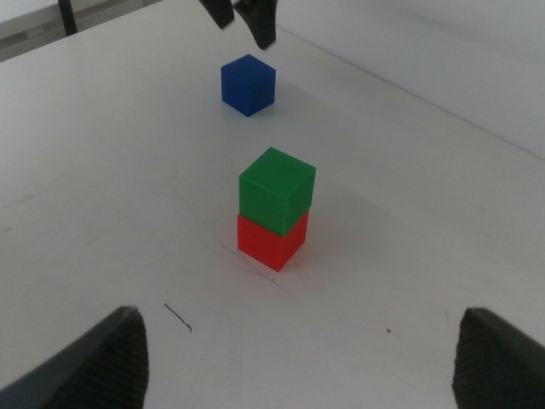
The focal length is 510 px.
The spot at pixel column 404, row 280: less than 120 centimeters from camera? Yes
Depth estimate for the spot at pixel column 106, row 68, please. 75.1 centimeters or so.
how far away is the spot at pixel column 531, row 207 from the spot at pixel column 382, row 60 Close to 29.9 centimeters.
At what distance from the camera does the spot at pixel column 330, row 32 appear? Around 79.4 centimeters.
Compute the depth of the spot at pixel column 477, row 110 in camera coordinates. Looks like 69.3 centimeters.
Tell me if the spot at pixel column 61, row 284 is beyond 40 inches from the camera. No
